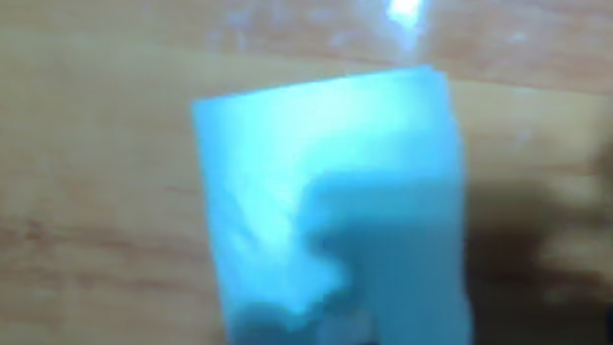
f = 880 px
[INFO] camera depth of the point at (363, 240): 30.5 centimeters
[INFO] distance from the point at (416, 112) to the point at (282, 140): 5.2 centimeters
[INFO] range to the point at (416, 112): 31.5 centimeters
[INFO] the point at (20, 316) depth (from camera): 40.0 centimeters
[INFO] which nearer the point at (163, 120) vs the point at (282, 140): The point at (282, 140)
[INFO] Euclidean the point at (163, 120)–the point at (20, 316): 10.8 centimeters
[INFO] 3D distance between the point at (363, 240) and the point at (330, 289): 2.0 centimeters
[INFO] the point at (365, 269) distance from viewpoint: 30.6 centimeters
